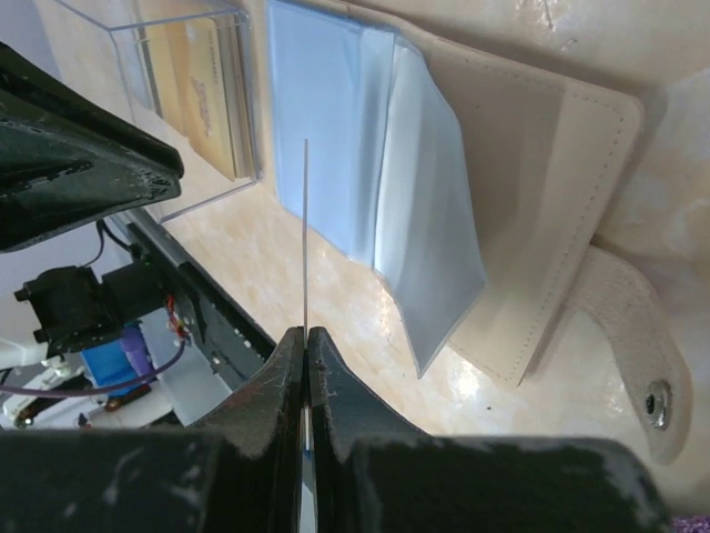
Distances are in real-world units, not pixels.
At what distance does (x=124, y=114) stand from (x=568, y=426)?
448 mm

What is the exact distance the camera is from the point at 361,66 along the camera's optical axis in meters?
0.160

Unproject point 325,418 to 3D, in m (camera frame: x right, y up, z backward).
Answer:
(-0.005, -0.025, -0.079)

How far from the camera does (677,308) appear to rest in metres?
0.124

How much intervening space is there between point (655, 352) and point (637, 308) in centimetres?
1.2

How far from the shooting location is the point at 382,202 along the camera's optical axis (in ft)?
0.592

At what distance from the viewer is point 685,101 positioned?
10.6 cm

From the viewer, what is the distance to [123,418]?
3.183ft

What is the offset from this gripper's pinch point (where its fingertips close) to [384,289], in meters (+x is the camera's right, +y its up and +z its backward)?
(0.028, 0.011, -0.072)

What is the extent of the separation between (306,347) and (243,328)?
1.036 feet

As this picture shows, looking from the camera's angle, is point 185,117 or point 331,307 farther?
point 185,117

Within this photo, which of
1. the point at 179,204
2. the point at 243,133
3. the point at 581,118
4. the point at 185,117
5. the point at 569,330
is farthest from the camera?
the point at 179,204

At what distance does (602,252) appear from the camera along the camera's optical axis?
0.133 meters

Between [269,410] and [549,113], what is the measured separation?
101mm

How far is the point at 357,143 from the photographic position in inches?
6.95

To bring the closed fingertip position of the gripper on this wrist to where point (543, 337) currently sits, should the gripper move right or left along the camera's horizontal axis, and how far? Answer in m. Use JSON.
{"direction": "right", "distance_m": 0.076}

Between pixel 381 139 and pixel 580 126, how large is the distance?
67 millimetres

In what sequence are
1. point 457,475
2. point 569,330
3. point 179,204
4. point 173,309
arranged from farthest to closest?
point 173,309 → point 179,204 → point 569,330 → point 457,475

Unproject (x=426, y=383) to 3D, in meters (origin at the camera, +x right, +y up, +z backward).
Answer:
(0.033, -0.054, -0.225)

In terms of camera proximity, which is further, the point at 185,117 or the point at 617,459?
the point at 185,117

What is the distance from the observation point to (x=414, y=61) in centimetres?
14.4

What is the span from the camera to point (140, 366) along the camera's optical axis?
3.324 ft

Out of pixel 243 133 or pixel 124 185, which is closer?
pixel 124 185

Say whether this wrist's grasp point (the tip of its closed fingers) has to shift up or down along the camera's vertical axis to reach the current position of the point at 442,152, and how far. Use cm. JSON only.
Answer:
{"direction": "up", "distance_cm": 5.7}

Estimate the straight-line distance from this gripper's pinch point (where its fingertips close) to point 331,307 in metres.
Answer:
0.121

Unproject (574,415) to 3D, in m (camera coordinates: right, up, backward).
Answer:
(0.072, -0.050, -0.163)
